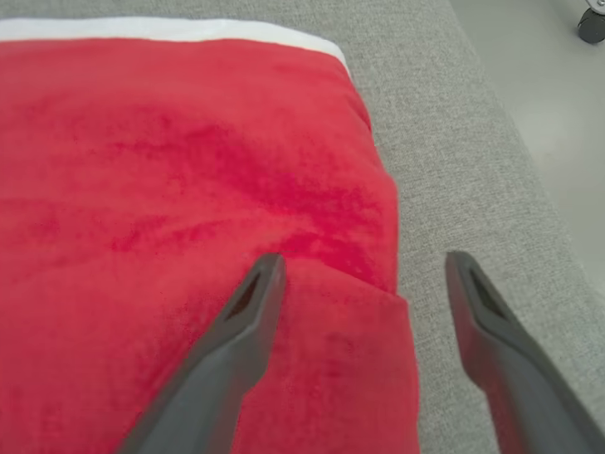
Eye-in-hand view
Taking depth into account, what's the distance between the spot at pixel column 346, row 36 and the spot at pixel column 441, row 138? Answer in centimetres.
Close to 6.0 cm.
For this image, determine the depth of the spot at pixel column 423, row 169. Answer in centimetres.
16.3 cm from the camera.
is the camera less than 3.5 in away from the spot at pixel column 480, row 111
No
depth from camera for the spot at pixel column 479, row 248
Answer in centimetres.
I'd estimate 15.6 cm.
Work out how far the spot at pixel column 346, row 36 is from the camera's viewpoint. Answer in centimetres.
Its depth is about 17.6 cm.
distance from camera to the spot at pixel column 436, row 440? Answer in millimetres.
128 mm.
